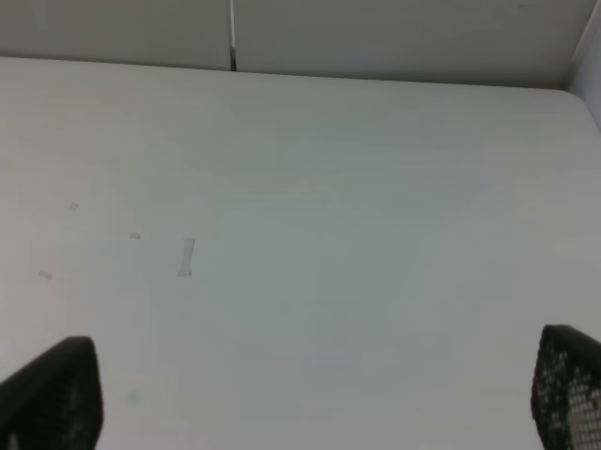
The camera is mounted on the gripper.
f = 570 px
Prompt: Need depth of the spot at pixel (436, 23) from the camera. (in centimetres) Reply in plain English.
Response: Seen from the camera, the spot at pixel (436, 23) lies at a depth of 63.7 centimeters.

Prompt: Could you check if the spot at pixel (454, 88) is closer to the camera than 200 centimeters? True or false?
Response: True

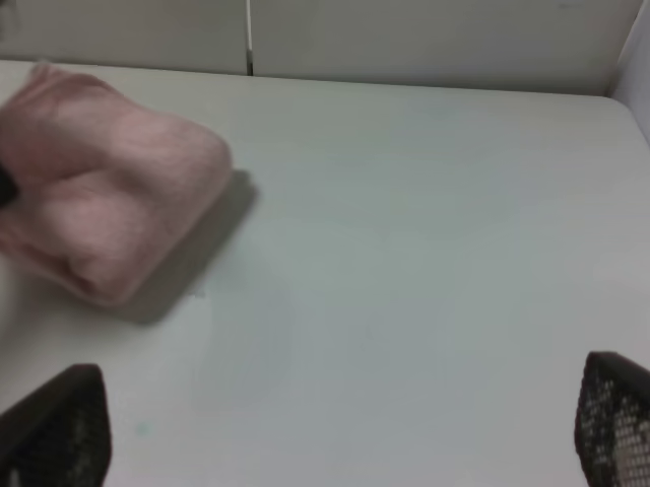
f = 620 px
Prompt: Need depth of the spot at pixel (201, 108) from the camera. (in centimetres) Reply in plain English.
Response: Seen from the camera, the spot at pixel (201, 108) lies at a depth of 62.1 centimeters.

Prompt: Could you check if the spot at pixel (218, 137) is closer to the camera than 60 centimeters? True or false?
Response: True

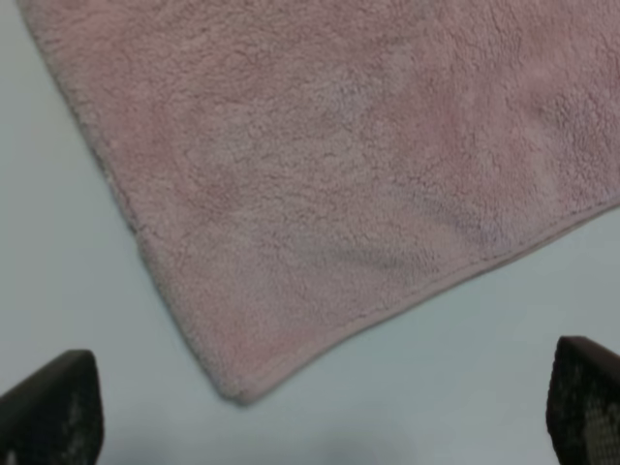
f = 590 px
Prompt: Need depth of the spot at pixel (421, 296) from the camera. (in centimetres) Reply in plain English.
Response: Seen from the camera, the spot at pixel (421, 296) lies at a depth of 25.6 centimeters.

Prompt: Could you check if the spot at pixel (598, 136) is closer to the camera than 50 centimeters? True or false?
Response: True

